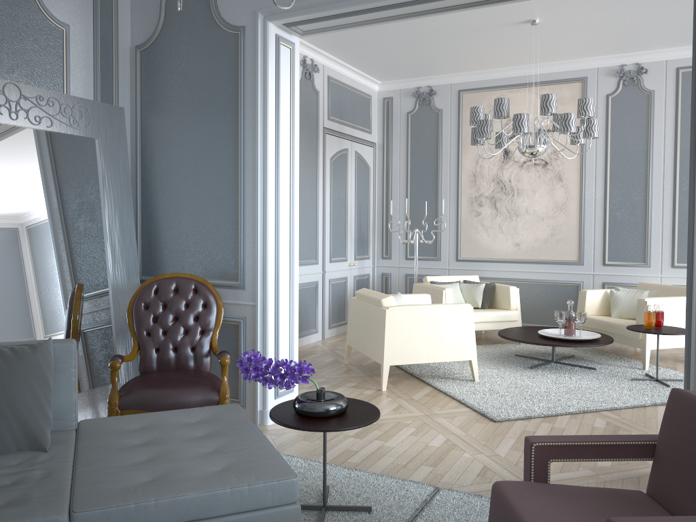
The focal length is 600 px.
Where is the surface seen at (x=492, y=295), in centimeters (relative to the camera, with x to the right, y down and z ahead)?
(141, 44, 590)

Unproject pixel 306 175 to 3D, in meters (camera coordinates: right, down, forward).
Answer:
(-0.38, -0.70, 5.58)

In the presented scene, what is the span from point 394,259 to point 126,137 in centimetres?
385

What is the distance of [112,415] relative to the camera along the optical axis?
2752 mm

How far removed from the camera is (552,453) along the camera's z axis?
68.3 inches

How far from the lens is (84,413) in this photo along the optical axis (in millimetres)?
3146

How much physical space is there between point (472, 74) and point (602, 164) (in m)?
1.63

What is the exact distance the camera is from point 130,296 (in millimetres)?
3487

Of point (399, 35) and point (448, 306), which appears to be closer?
point (448, 306)

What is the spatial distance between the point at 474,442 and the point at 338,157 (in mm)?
3699

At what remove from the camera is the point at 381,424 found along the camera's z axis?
3.33 meters

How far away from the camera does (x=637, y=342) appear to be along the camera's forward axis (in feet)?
15.5

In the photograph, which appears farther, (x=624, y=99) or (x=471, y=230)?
(x=471, y=230)

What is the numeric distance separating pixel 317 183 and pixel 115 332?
2798 millimetres

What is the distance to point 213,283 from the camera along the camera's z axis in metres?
3.42

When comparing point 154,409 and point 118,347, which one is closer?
point 154,409

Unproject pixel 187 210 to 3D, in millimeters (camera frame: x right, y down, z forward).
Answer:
(-933, -234, 3512)

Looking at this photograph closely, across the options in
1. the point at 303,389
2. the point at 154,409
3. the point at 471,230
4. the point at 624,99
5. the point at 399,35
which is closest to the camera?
the point at 154,409

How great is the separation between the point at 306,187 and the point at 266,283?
2412 mm

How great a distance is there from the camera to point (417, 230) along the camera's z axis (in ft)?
20.3

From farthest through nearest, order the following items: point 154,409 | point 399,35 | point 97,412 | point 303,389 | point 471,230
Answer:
point 471,230 → point 399,35 → point 303,389 → point 97,412 → point 154,409

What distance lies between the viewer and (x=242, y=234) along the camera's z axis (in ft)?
10.9

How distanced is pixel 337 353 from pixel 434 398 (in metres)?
1.55
